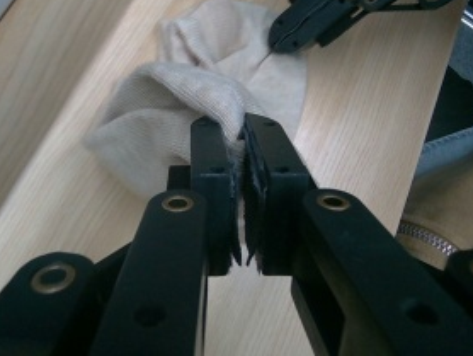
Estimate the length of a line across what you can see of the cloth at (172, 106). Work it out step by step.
Real size ~ 10.2 cm
Opposite edges: (89, 148), (276, 55)
Size in the image = sqrt((276 - 89)**2 + (148 - 55)**2) = 209 px
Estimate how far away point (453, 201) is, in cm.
21.6
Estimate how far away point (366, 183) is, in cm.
19.4
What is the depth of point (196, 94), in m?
0.120
